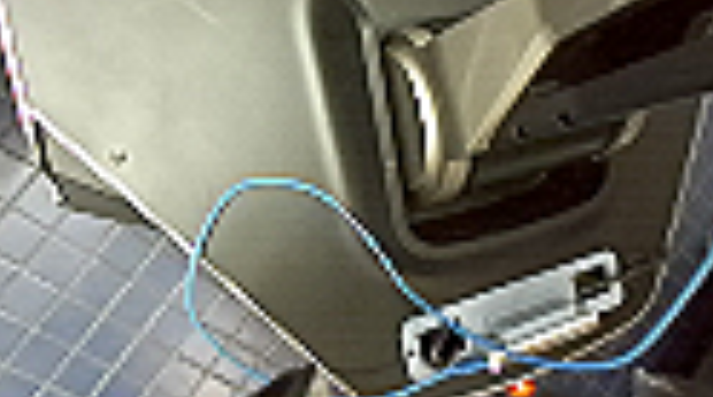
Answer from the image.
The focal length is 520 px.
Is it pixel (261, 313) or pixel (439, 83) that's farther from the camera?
pixel (261, 313)
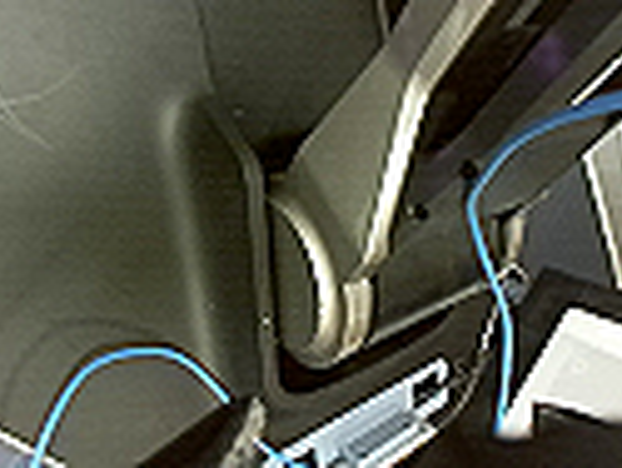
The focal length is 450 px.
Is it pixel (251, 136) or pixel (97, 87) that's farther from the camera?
pixel (251, 136)
